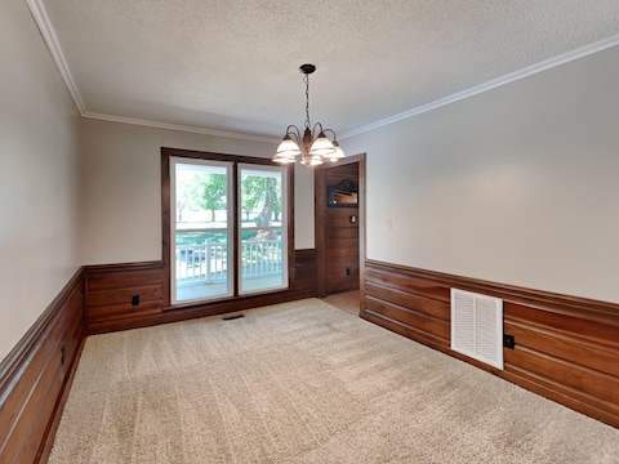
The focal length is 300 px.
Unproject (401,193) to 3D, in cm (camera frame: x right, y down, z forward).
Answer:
(103, -44, 351)

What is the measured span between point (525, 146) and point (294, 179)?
116 inches

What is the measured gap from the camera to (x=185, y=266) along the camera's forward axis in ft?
16.9

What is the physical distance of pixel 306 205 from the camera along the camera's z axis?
4.88 m

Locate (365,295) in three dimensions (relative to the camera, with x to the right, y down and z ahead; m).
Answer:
(0.71, 0.83, 3.97)

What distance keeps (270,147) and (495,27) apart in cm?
310

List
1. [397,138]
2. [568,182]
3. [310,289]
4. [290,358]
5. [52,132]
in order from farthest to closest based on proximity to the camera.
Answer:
1. [310,289]
2. [397,138]
3. [290,358]
4. [568,182]
5. [52,132]

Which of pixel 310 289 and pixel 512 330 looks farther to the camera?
pixel 310 289

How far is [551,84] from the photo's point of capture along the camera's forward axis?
7.83ft

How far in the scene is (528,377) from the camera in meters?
2.49

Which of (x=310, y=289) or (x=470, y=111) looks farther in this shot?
(x=310, y=289)

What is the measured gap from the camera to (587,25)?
1960 mm

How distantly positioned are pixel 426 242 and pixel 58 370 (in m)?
3.37

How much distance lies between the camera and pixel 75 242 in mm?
2815

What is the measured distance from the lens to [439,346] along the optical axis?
10.1ft

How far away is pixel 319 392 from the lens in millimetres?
2309

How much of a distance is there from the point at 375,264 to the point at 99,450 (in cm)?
311

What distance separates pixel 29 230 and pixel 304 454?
1.91 meters

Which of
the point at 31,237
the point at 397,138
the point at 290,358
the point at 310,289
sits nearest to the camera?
the point at 31,237

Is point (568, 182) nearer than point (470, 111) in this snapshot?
Yes

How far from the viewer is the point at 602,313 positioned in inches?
85.7

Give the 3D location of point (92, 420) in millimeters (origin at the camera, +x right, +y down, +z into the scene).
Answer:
(-1455, 1258, 1878)

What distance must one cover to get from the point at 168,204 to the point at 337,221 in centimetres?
280
